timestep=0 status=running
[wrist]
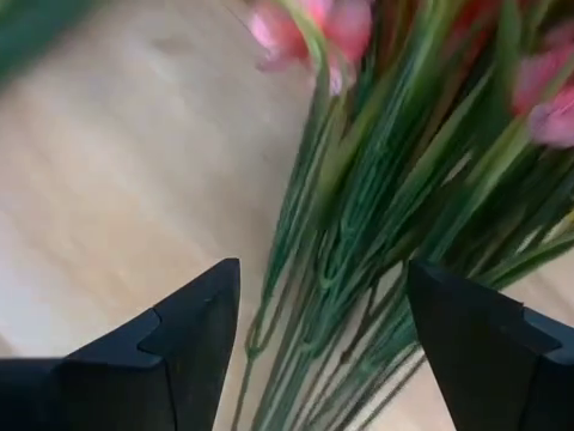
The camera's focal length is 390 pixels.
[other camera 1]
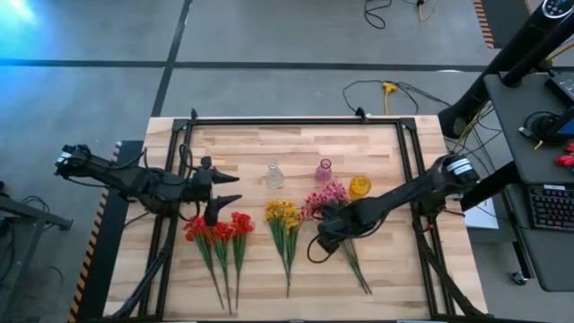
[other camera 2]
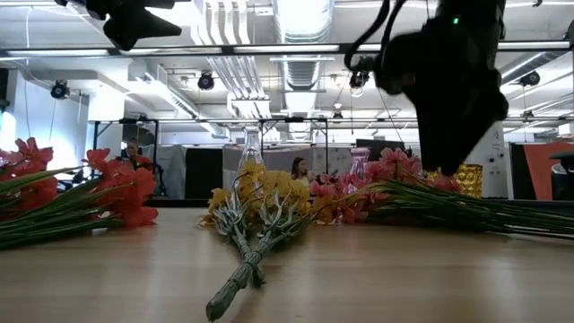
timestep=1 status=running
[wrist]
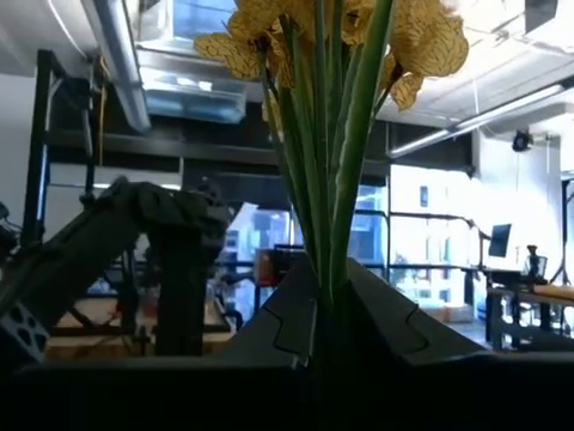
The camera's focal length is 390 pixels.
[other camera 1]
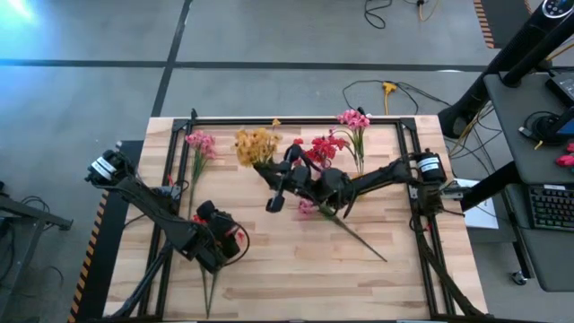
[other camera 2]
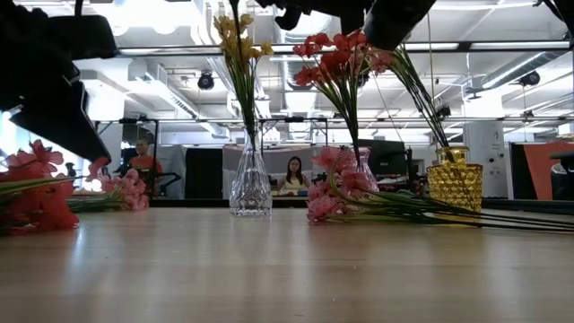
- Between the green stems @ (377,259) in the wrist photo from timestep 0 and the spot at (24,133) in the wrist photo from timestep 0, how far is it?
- Somewhere around 5.9 inches.
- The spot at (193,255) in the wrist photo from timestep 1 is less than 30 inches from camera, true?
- yes
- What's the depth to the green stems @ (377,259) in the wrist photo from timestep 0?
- Roughly 5.6 inches from the viewpoint.
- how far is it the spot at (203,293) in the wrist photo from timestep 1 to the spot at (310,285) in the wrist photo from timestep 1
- approx 13.9 inches
